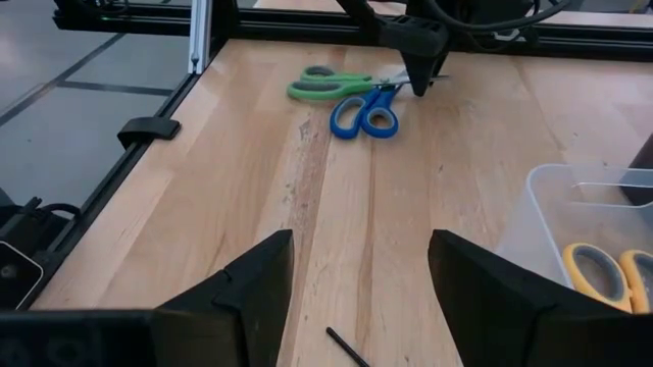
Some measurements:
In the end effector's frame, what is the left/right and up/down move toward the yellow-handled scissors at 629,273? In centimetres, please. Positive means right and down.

19.8, 8.2

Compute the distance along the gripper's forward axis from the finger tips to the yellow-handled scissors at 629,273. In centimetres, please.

9.5

